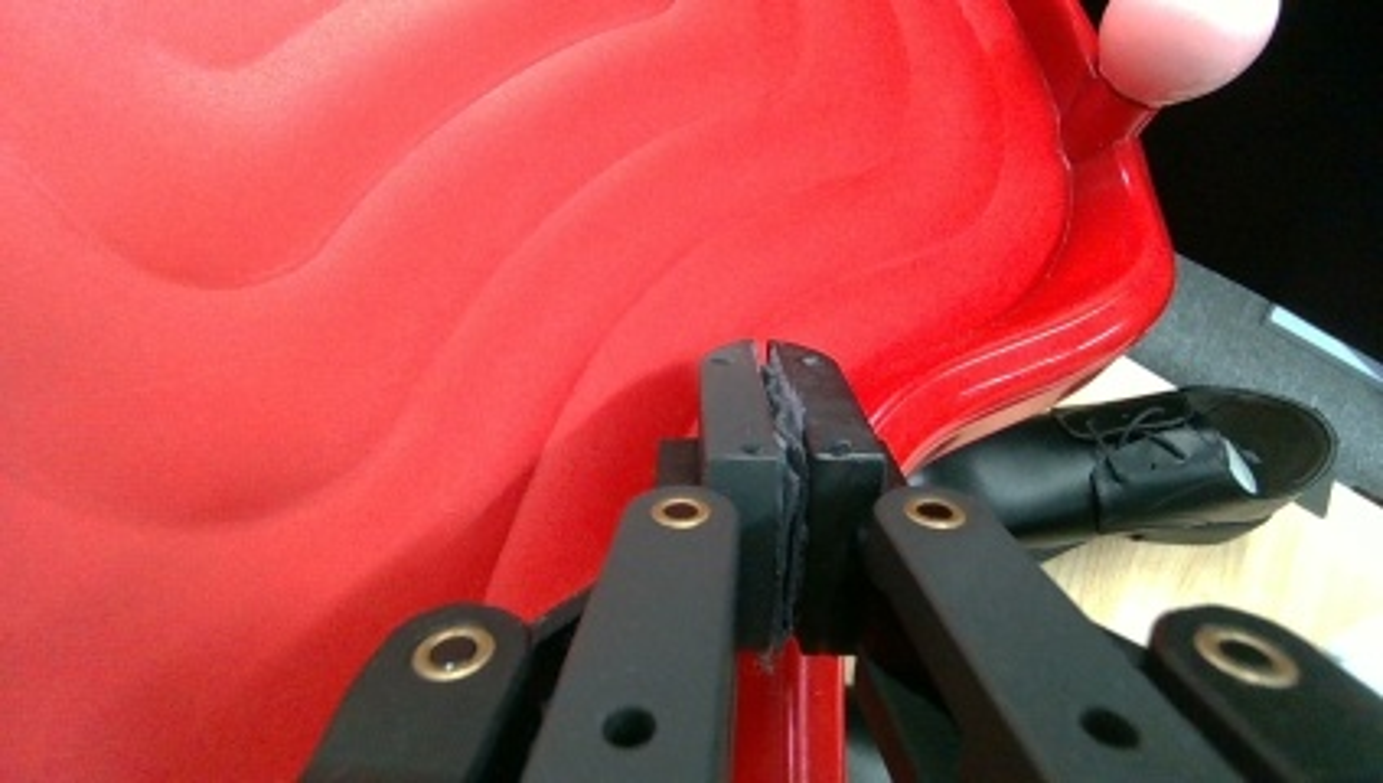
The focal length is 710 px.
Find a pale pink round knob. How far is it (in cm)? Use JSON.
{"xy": [1179, 44], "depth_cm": 14.1}
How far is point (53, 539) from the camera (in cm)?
7.4
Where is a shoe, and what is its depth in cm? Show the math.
Location: (1172, 464)
Edge pixels: (1120, 403), (1128, 533)
Size in the image = sqrt((1128 - 1120)^2 + (533 - 403)^2) = 130 px
True size: about 7.7 cm
Depth = focal length * true size / size in the image = 710 * 7.7 / 130 = 42.1 cm
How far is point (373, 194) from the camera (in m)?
0.093
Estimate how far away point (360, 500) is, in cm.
8.9
